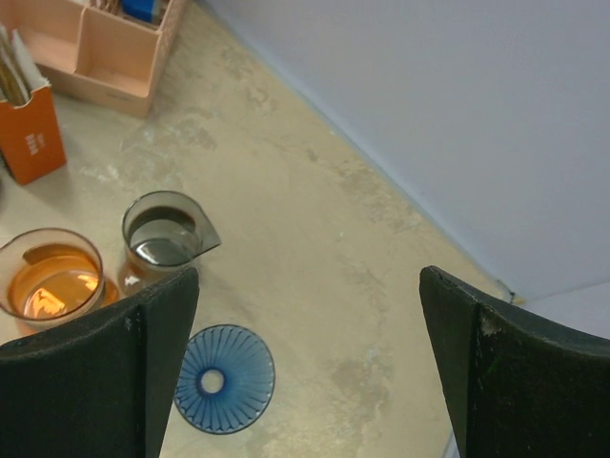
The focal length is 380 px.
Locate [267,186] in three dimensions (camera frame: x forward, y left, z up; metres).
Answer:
(0.535, 0.063, 0.068)

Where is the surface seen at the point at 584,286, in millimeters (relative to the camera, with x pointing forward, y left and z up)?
(586, -433, -84)

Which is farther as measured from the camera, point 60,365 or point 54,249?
point 54,249

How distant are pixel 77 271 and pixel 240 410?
196mm

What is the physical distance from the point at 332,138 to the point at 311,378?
1.234 feet

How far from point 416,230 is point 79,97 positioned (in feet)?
1.71

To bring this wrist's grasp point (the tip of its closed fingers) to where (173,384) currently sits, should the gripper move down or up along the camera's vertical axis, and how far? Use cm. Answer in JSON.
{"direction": "down", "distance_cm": 3.4}

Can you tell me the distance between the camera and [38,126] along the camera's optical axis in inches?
13.91

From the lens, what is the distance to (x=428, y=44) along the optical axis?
497mm

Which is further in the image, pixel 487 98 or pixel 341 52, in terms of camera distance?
pixel 341 52

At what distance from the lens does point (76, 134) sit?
454 mm

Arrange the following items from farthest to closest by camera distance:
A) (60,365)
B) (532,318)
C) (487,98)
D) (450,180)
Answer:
(450,180)
(487,98)
(532,318)
(60,365)

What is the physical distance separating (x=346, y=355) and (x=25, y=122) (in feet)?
1.40

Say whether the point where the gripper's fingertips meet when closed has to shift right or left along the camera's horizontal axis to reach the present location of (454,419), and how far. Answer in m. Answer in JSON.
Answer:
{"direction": "right", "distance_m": 0.046}

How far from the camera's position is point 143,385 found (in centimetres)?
10.2

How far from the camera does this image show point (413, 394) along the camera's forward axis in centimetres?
50.1

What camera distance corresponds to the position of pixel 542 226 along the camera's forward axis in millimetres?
567

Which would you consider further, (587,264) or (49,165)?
(587,264)

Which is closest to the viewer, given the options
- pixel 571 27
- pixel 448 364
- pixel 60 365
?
pixel 60 365

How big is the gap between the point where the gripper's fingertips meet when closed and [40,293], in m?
0.27

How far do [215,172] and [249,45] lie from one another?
26.8cm

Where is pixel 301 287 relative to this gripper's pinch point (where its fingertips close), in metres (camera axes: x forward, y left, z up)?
(0.347, 0.012, -0.055)

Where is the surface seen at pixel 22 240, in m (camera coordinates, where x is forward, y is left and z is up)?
(0.279, 0.218, -0.005)

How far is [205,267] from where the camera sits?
456mm

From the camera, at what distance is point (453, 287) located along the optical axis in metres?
0.12

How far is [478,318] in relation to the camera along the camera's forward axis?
0.10 meters

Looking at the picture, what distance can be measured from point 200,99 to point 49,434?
1.792 ft
